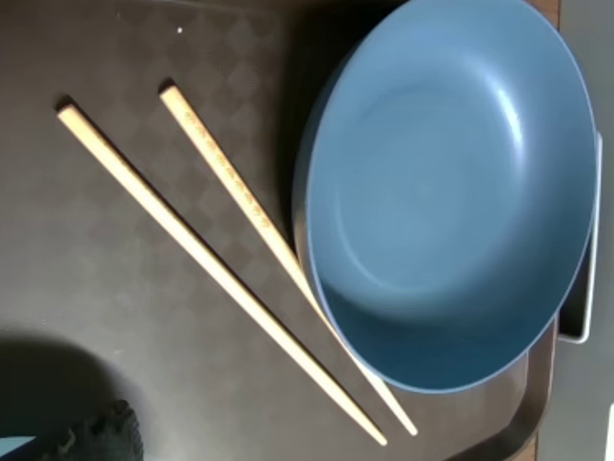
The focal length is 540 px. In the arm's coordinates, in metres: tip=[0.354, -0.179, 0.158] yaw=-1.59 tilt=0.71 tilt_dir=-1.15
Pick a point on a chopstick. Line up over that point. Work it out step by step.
Chopstick: pixel (94, 144)
Where the gripper would land: (140, 262)
Error right in the image ≈ -0.015 m
Error up in the image ≈ 0.049 m
Image right, in the arm's axes = (cos(yaw), sin(yaw)) = (cos(-1.59), sin(-1.59)) = (-0.019, -1.000)
Image up, in the arm's axes = (-sin(yaw), cos(yaw)) = (1.000, -0.019)
Move = error right × image right + error up × image up = -0.015 × (-0.019, -1.000) + 0.049 × (1.000, -0.019) = (0.049, 0.014) m
Goal = tip + move = (0.354, -0.179) + (0.049, 0.014) = (0.403, -0.165) m
Length of the move = √(0.049² + 0.014²) = 0.051 m
Already lined up (within 0.02 m)? 0.051 ≥ 0.02, so no
